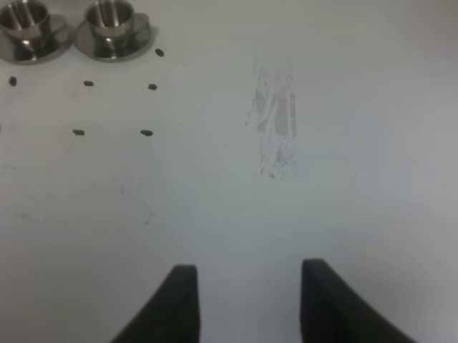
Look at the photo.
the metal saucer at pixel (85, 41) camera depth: 20.8 inches
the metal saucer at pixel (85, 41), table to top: 0.7 inches
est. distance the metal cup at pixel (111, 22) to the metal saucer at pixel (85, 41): 1.5 inches
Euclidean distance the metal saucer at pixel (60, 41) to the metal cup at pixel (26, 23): 1.8 inches
